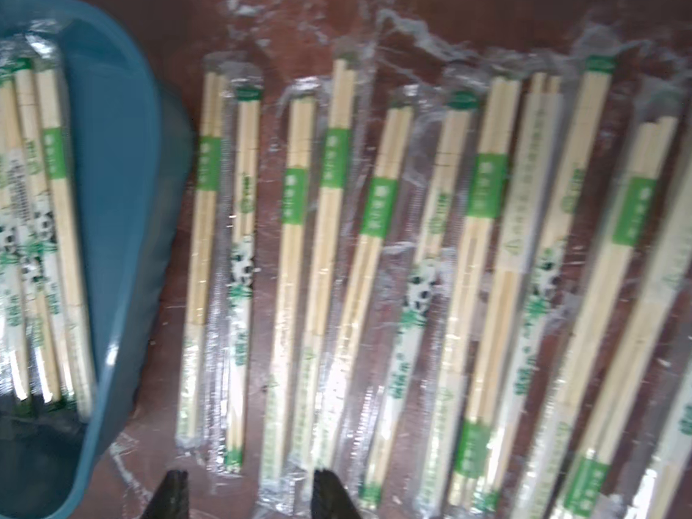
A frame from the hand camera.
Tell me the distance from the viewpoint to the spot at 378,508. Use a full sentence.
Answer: The spot at 378,508 is at a depth of 0.239 m.
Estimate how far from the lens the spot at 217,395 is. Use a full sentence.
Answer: The spot at 217,395 lies at roughly 0.232 m from the camera.
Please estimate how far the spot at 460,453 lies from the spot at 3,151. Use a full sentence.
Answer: A straight line from the spot at 460,453 to the spot at 3,151 would be 0.296 m long.
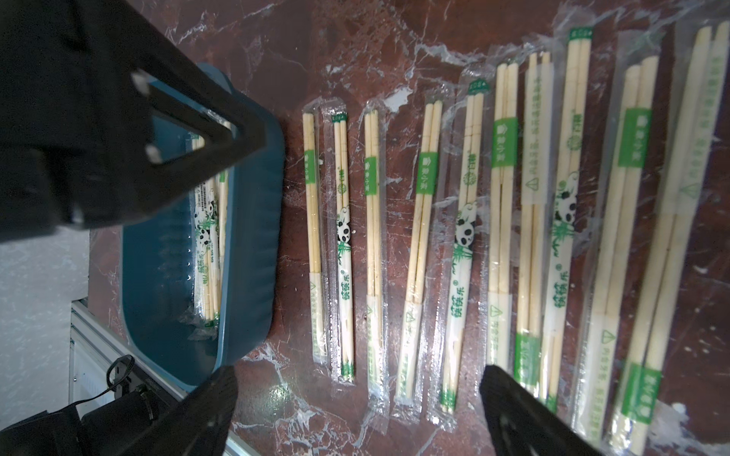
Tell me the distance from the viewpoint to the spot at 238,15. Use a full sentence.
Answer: The spot at 238,15 is at a depth of 0.265 m.
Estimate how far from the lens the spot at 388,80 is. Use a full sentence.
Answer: The spot at 388,80 lies at roughly 0.192 m from the camera.
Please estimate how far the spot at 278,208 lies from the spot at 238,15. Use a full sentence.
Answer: A straight line from the spot at 278,208 to the spot at 238,15 would be 0.199 m long.
